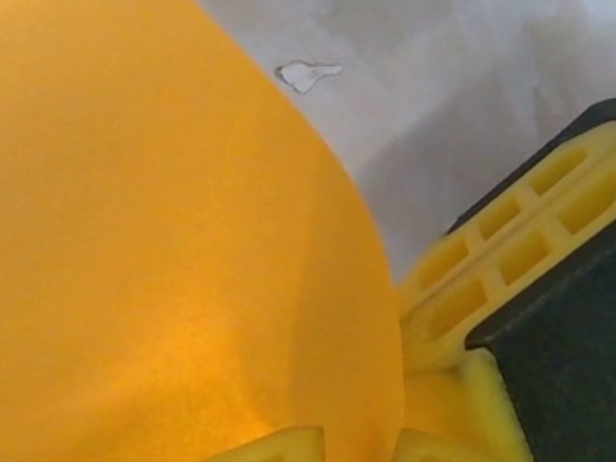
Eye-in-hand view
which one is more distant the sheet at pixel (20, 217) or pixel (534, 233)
sheet at pixel (20, 217)
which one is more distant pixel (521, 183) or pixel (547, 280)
pixel (521, 183)
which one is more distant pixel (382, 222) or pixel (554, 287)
pixel (382, 222)
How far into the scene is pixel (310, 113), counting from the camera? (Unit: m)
0.152
